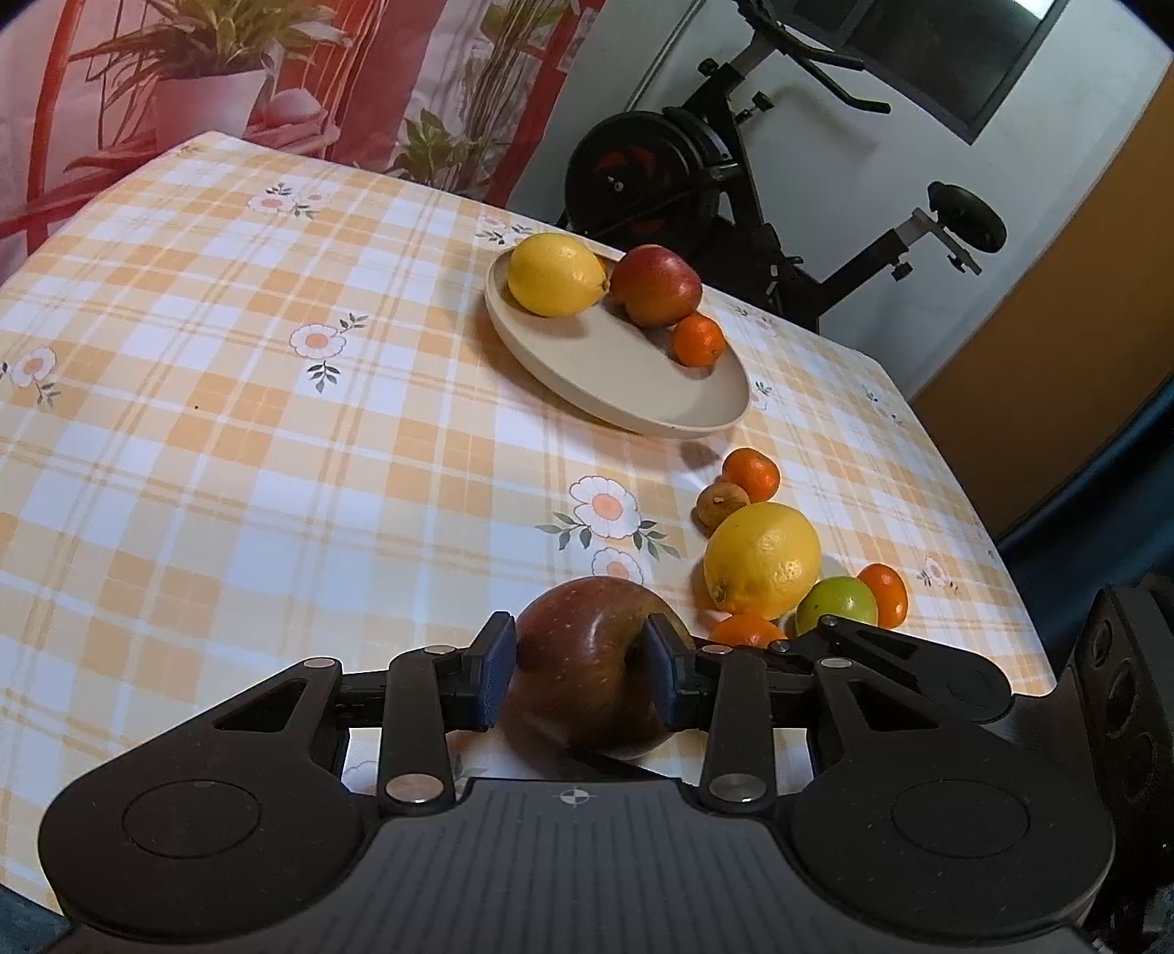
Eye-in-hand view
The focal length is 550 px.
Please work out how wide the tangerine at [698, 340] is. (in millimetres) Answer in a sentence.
The width of the tangerine at [698, 340] is 39 millimetres.
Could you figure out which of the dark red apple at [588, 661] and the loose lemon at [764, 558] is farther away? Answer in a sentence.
Given the dark red apple at [588, 661] and the loose lemon at [764, 558], the farther one from the lens is the loose lemon.
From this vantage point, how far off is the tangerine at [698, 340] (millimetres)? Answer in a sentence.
The tangerine at [698, 340] lies at roughly 377 millimetres from the camera.
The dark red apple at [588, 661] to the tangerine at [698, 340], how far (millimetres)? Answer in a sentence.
The actual distance between the dark red apple at [588, 661] and the tangerine at [698, 340] is close to 294 millimetres.
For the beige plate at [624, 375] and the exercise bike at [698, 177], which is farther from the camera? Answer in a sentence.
Between the beige plate at [624, 375] and the exercise bike at [698, 177], the one lying at greater depth is the exercise bike.
